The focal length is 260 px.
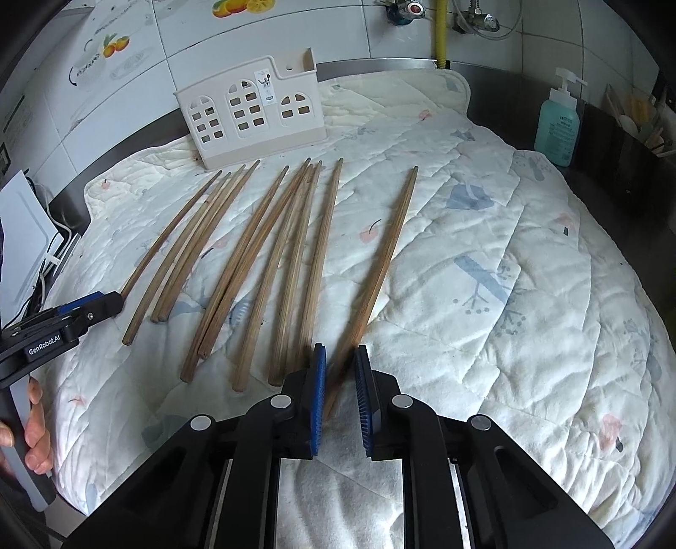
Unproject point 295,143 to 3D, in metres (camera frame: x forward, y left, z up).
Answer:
(0.317, 0.058, 0.198)

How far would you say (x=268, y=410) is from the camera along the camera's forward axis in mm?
66

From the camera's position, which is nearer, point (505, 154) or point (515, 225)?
point (515, 225)

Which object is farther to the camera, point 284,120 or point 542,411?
point 284,120

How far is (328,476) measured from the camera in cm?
9.1

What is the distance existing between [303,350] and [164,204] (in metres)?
0.308

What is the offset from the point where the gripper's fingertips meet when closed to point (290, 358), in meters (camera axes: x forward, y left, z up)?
(0.002, 0.025, -0.001)

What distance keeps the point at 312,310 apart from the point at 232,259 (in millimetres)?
80

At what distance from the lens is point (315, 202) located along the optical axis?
220 mm

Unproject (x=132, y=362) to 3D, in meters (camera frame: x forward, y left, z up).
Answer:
(0.142, 0.150, -0.055)

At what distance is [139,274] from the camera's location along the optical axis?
7.90 inches

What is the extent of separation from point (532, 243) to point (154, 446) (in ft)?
0.953

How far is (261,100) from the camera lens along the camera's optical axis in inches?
10.21

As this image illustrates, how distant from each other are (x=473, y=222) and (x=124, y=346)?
290mm

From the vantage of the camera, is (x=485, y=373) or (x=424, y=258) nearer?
(x=485, y=373)

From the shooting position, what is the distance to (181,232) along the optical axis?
0.230 m

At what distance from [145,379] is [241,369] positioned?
0.264ft

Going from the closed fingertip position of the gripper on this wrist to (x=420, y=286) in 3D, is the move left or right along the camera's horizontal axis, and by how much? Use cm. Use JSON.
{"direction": "right", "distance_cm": 4.8}

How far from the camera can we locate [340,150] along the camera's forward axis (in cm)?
29.2

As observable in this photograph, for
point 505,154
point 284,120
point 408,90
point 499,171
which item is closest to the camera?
point 499,171

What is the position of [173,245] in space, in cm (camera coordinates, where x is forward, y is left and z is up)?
(21.7, 16.0, 4.0)

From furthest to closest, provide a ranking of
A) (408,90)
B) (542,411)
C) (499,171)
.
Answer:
1. (408,90)
2. (499,171)
3. (542,411)

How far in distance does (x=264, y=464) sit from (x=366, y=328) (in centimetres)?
9.7

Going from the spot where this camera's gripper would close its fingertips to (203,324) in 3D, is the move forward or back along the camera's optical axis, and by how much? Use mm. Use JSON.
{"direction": "forward", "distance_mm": 18}

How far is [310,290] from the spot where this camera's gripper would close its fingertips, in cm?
4.5

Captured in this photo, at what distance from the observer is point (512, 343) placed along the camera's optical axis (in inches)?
4.51

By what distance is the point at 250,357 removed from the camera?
13.3cm
